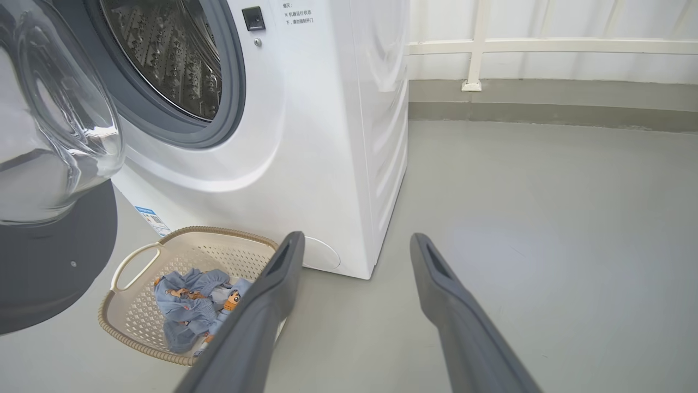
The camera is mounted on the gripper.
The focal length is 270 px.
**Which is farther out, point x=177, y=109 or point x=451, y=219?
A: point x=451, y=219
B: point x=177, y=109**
A: point x=451, y=219

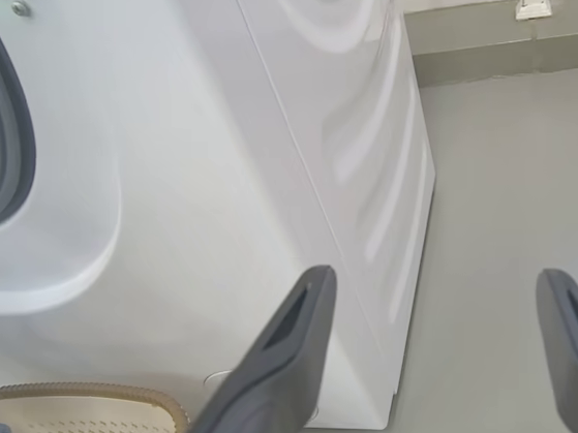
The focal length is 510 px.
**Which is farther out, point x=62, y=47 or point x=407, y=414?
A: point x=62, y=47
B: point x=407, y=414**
B: point x=407, y=414

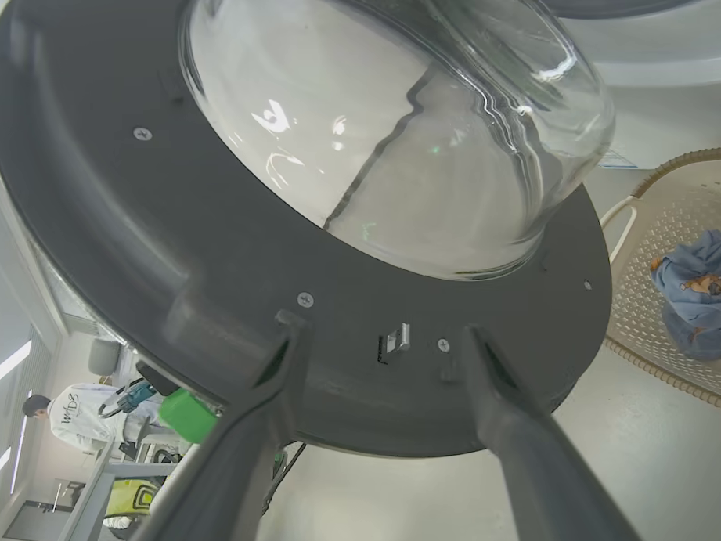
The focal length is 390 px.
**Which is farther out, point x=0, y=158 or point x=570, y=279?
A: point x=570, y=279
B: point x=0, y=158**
A: point x=570, y=279

